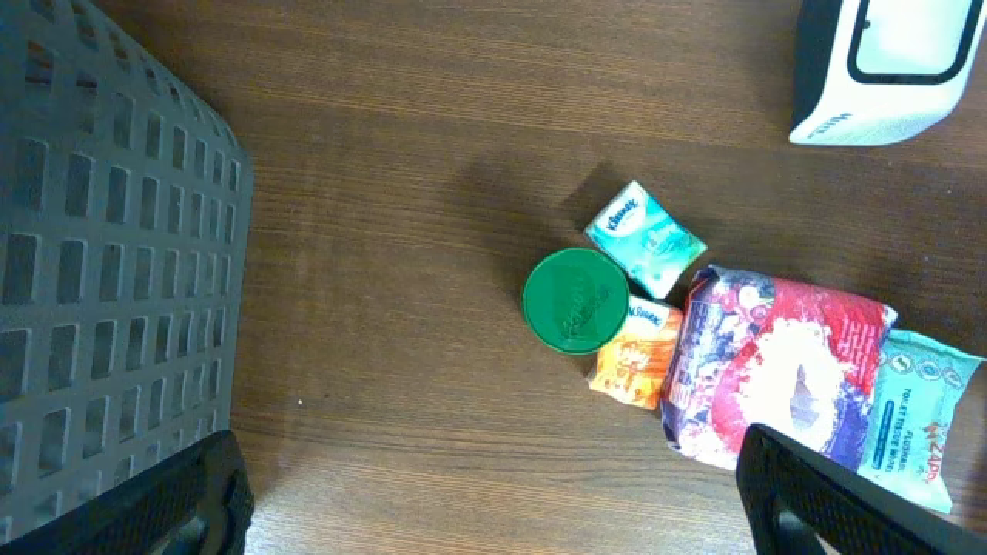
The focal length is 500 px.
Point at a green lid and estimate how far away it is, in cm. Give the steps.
Position in the image: (577, 293)
Opposite edges: (539, 337), (613, 263)
Size in the image = sqrt((613 - 539)^2 + (337 - 263)^2) = 105 px
Real size ≈ 6.5 cm
Depth = focal length * real size / size in the image = 500 * 6.5 / 105 = 31.0 cm
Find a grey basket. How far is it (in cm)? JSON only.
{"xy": [128, 170], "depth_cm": 25.0}
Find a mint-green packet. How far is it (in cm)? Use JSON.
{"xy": [927, 369], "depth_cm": 34.2}
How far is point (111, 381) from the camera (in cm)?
25.3
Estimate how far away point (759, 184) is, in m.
0.39
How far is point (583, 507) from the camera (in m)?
0.39
